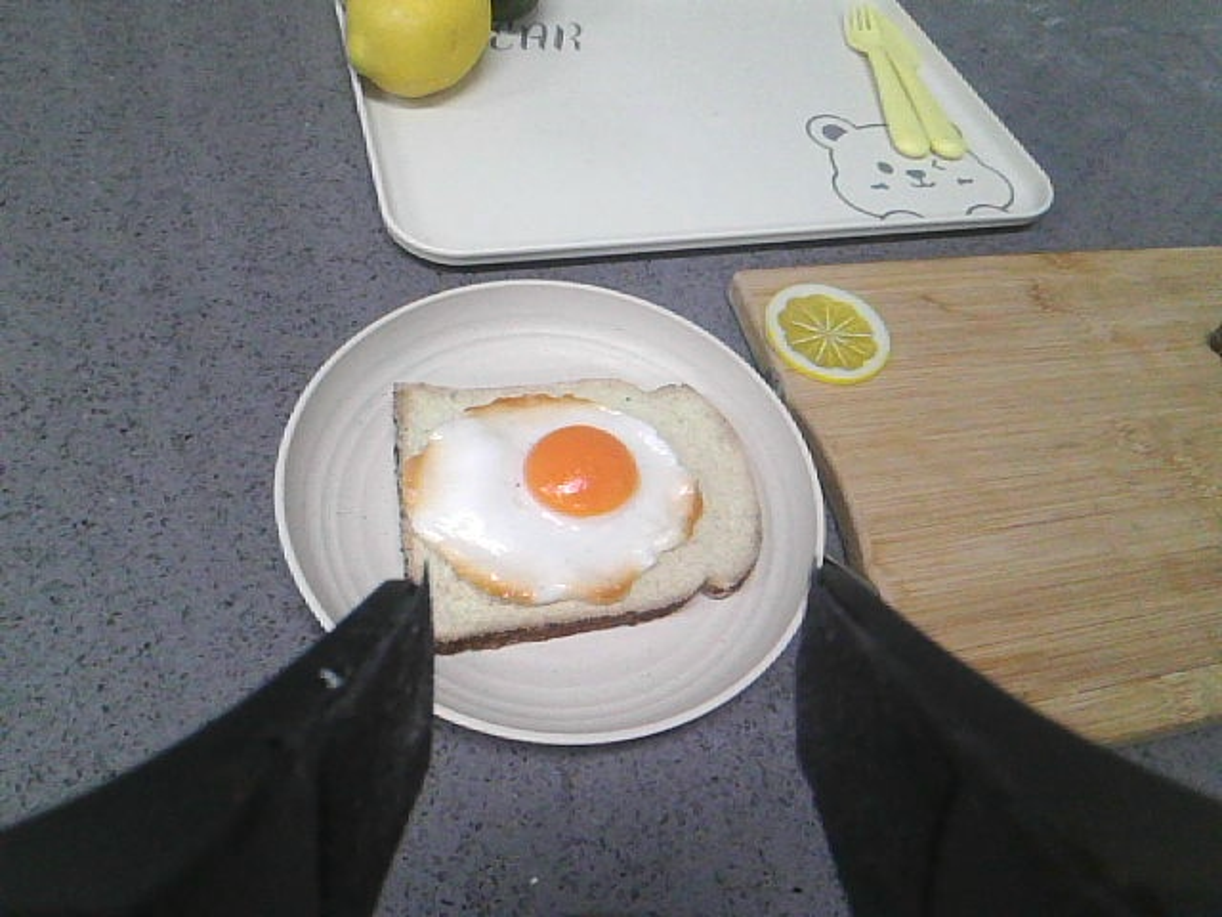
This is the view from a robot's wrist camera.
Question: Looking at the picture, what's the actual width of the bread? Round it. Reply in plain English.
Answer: Best guess: 13 cm.

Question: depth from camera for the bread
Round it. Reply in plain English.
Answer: Around 34 cm.

